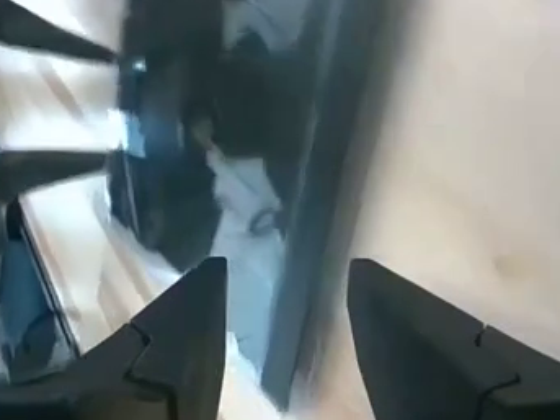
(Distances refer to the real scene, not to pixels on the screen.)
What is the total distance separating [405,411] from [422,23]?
0.07 meters

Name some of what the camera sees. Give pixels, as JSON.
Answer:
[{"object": "case", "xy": [253, 118]}]

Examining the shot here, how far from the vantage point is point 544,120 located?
0.09m

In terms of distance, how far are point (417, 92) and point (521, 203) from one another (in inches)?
1.21

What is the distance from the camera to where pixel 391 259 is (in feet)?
0.40

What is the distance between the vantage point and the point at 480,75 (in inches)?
4.01

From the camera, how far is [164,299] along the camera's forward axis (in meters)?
0.08

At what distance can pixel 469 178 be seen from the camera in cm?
10.5

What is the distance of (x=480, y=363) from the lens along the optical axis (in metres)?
0.07

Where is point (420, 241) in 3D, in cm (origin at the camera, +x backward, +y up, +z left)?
(-11.5, -0.6, -2.9)

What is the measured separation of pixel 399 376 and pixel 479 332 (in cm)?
1.4

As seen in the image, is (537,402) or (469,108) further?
(469,108)

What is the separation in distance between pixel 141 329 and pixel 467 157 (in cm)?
6.9

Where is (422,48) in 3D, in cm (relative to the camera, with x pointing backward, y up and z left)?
(-11.0, 3.3, -2.9)

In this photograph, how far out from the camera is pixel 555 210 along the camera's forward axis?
0.09 metres

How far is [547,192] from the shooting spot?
9.5 cm

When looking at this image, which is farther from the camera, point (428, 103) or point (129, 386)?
point (428, 103)
